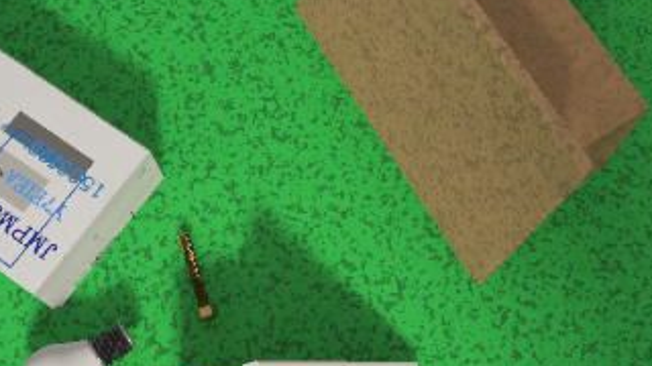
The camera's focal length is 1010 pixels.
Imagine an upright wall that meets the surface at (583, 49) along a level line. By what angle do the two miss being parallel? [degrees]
90

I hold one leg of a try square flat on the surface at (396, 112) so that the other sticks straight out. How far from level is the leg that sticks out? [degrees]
12

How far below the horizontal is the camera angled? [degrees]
72

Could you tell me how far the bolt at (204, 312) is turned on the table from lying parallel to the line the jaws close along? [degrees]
70

